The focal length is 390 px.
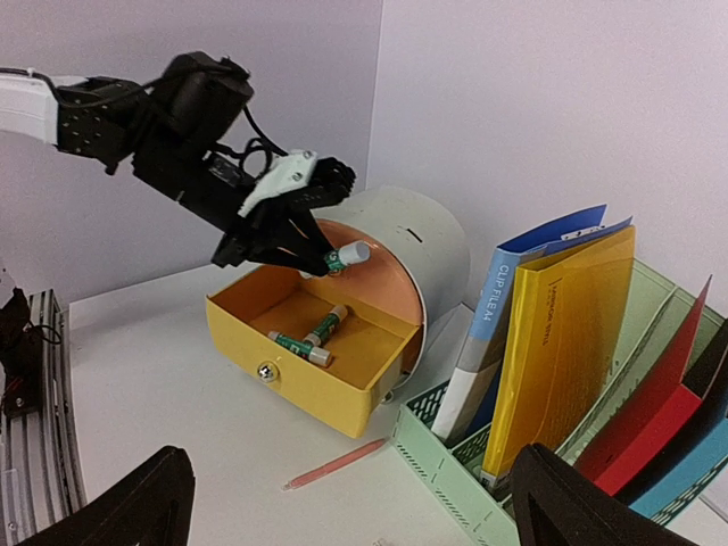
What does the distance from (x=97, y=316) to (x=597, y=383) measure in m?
0.822

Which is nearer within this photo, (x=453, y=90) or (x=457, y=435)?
(x=457, y=435)

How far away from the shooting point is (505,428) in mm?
316

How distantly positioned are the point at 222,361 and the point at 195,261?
1.026ft

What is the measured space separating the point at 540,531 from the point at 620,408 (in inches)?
17.56

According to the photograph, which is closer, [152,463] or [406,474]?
[152,463]

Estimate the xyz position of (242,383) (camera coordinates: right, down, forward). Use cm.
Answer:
(-16.5, 16.1, 54.1)

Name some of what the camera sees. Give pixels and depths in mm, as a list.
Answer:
- drawer (307, 375): 368 mm
- held stick (345, 256): 368 mm

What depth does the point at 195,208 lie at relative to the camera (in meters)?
0.310

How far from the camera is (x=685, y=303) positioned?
336mm

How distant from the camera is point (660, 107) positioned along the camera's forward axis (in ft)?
1.217

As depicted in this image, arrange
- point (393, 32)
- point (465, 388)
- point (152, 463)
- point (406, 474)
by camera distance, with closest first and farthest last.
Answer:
point (152, 463) < point (465, 388) < point (406, 474) < point (393, 32)

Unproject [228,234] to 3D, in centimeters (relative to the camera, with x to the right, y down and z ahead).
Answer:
(-10.8, -3.3, 31.9)

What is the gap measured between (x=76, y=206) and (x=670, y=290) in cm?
91.3

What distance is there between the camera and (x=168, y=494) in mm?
83

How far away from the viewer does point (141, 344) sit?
0.578m

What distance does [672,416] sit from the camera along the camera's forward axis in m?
0.176

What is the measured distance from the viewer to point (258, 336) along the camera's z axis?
38.7 centimetres
